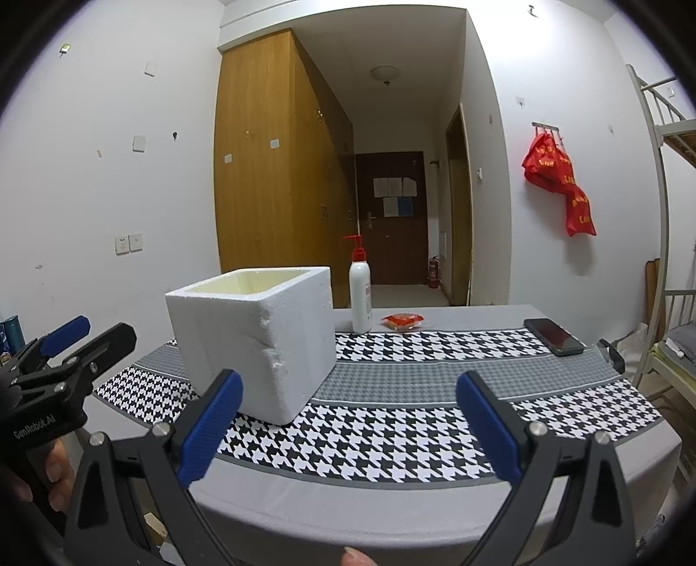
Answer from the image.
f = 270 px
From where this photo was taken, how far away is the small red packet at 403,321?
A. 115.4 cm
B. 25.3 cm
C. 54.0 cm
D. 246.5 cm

C

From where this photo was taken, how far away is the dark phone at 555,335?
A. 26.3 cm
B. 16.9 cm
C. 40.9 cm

C

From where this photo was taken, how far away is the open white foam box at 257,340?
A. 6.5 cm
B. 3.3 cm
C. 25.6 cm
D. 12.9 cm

C

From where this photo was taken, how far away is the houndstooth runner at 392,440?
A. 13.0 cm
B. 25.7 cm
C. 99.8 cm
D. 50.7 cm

B

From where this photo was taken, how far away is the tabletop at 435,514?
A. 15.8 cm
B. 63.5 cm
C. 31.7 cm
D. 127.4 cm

A

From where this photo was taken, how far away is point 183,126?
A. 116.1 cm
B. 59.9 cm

A

